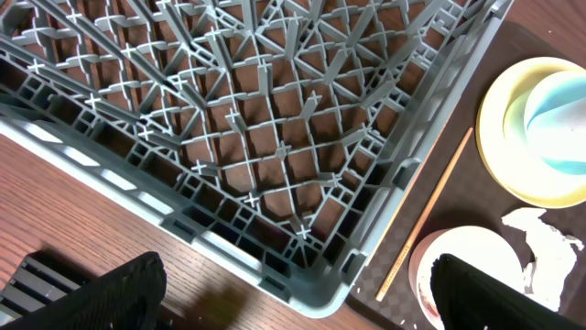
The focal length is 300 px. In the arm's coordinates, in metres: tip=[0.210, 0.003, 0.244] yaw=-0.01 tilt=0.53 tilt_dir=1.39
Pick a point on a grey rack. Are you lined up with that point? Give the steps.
Grey rack: pixel (131, 100)
Going straight down, the gripper lands at: (271, 209)
Error right in the image ~ -0.160 m
Error up in the image ~ 0.120 m
Image right, in the arm's axes = (cos(yaw), sin(yaw)) = (cos(-0.01), sin(-0.01)) = (1.000, -0.010)
Image up, in the arm's axes = (-sin(yaw), cos(yaw)) = (0.010, 1.000)
Move = error right * image right + error up * image up = -0.160 * (1.000, -0.010) + 0.120 * (0.010, 1.000) = (-0.159, 0.122) m
Goal = tip + move = (0.210, 0.003) + (-0.159, 0.122) = (0.051, 0.125) m
Distance to move = sqrt((-0.159)**2 + 0.122**2) = 0.200 m
Lined up (within 0.02 m)? 0.200 >= 0.02, so no
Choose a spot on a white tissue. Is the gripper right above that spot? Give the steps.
White tissue: pixel (546, 271)
Going straight down, the gripper lands at: (271, 209)
Error right in the image ~ 0.329 m
Error up in the image ~ -0.072 m
Image right, in the arm's axes = (cos(yaw), sin(yaw)) = (cos(-0.01), sin(-0.01)) = (1.000, -0.010)
Image up, in the arm's axes = (-sin(yaw), cos(yaw)) = (0.010, 1.000)
Move = error right * image right + error up * image up = 0.329 * (1.000, -0.010) + (-0.072) * (0.010, 1.000) = (0.328, -0.075) m
Goal = tip + move = (0.210, 0.003) + (0.328, -0.075) = (0.538, -0.072) m
Distance to move = sqrt(0.328**2 + (-0.075)**2) = 0.336 m
Lined up (within 0.02 m)? 0.336 >= 0.02, so no
